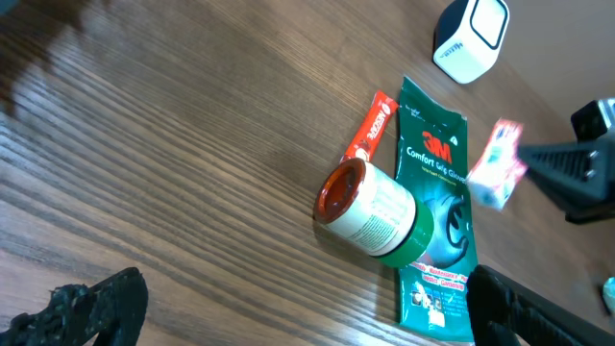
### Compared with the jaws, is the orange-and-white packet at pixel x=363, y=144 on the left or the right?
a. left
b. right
b.

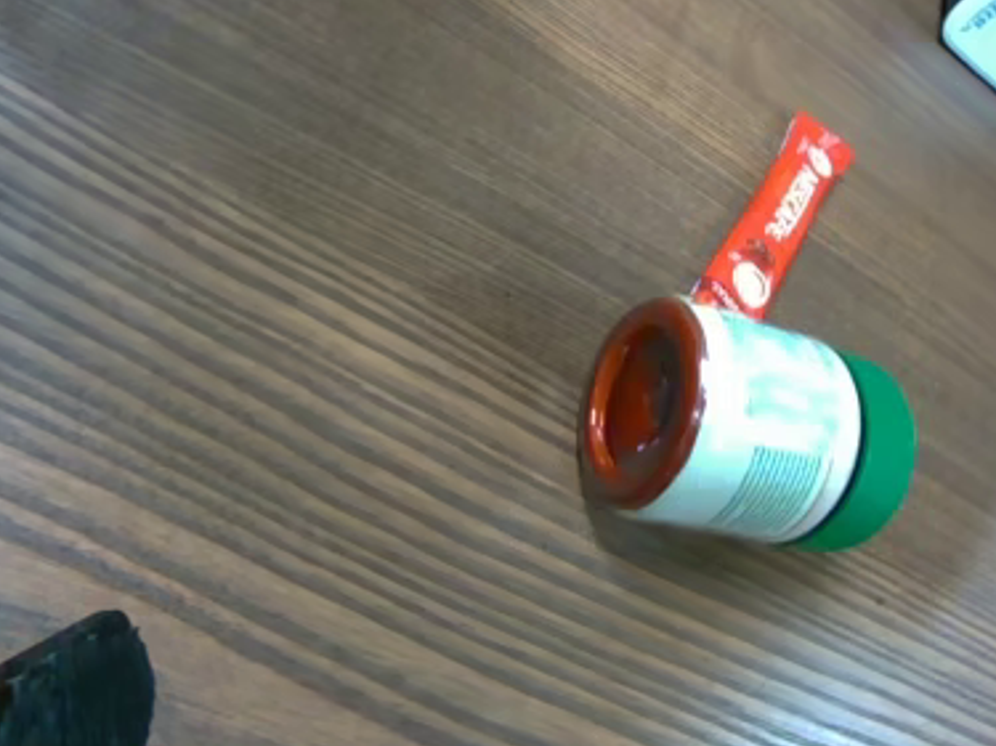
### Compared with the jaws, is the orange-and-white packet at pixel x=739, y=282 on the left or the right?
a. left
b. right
b.

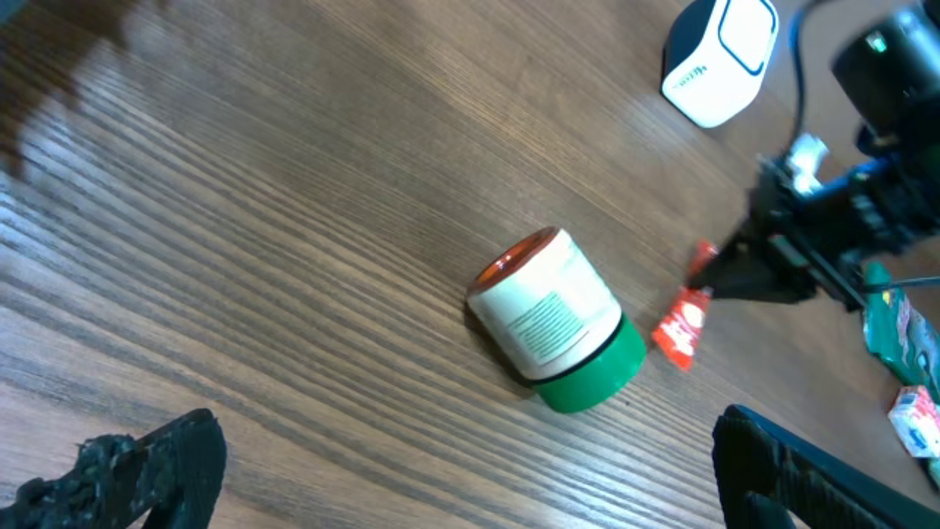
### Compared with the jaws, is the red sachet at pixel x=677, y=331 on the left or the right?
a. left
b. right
b.

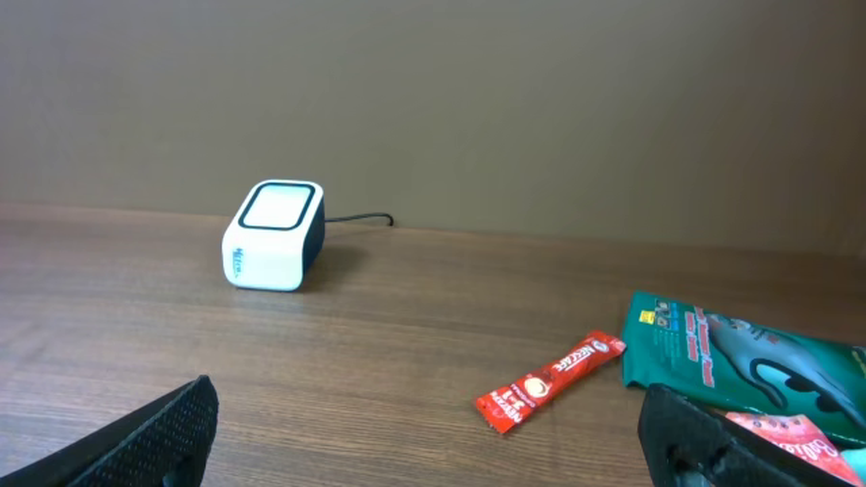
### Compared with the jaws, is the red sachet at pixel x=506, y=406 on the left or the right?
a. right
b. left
a.

